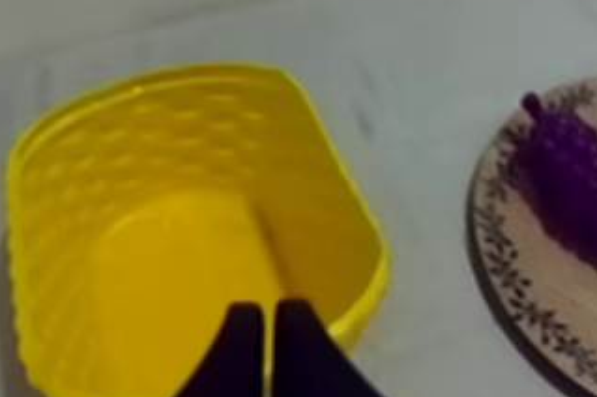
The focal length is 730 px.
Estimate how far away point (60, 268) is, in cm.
45.2
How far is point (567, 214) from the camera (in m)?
0.460
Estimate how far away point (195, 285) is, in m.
0.488
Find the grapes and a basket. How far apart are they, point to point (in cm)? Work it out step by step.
Grapes: pixel (581, 180), depth ≈ 45.1 cm
Basket: pixel (182, 233), depth ≈ 52.0 cm
Gap across the image ≈ 27.4 cm
Depth gap = 52.0 - 45.1 = 6.9 cm
Straight-line distance = √(gap across the image² + depth gap²) = √(27.4² + 6.9²) = 28.3 cm
